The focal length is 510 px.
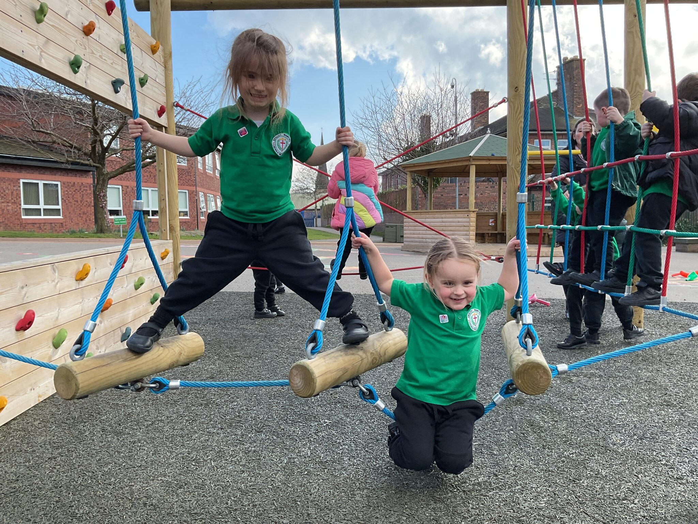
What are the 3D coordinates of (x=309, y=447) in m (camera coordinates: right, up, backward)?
(-0.17, -0.81, -2.24)

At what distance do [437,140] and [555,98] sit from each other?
1015 centimetres

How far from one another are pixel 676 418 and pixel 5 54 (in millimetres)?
3653

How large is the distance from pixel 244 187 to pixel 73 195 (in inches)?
842

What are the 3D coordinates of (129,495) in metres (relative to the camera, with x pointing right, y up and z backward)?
(-0.79, -0.84, -1.83)

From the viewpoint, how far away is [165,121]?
4.55 metres

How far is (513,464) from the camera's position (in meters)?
2.08

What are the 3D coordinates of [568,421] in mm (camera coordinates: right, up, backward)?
(1091, -791, -2535)

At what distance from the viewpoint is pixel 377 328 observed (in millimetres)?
4656

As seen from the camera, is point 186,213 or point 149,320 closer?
point 149,320

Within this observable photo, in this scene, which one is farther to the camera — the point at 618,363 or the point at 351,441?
the point at 618,363

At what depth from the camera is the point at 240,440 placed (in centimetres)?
231

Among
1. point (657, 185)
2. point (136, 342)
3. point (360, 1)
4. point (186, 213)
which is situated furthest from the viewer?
point (186, 213)

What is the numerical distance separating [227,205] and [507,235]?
294cm

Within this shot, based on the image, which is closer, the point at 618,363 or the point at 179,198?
the point at 618,363

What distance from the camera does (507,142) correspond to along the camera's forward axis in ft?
14.4

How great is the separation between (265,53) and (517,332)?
1.57 metres

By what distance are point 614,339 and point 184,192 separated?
25.2 m

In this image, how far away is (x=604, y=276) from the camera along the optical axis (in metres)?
3.57

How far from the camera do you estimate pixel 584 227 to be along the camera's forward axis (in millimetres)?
3590

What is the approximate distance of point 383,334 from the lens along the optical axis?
7.47 feet

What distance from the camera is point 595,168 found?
3.36 m

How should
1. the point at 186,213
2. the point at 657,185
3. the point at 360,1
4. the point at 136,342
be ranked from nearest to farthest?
the point at 136,342 → the point at 657,185 → the point at 360,1 → the point at 186,213
